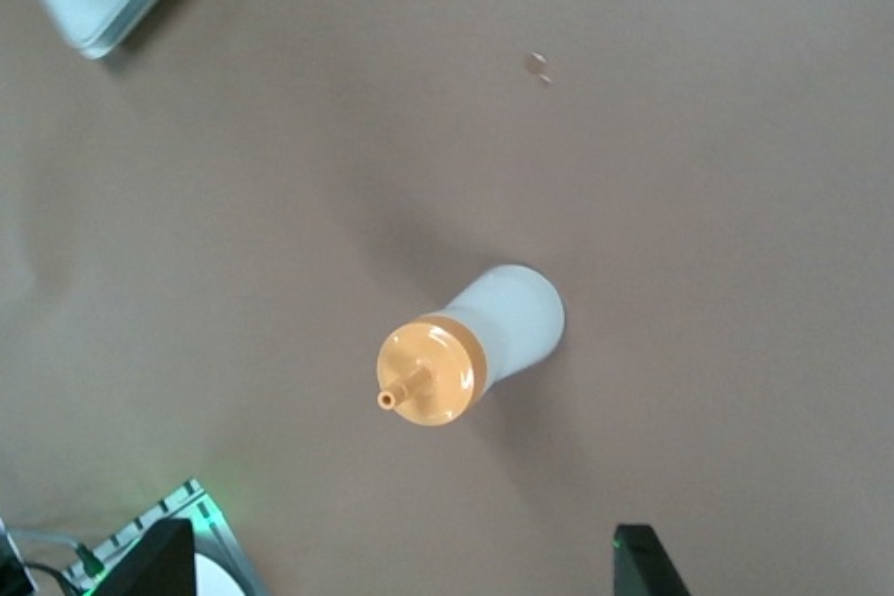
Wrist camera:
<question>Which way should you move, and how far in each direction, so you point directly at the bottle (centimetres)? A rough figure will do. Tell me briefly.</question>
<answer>Go 4 cm to the right and 0 cm up.</answer>
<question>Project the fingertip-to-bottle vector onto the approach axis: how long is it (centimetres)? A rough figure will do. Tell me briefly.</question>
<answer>That'd be 24 cm.</answer>
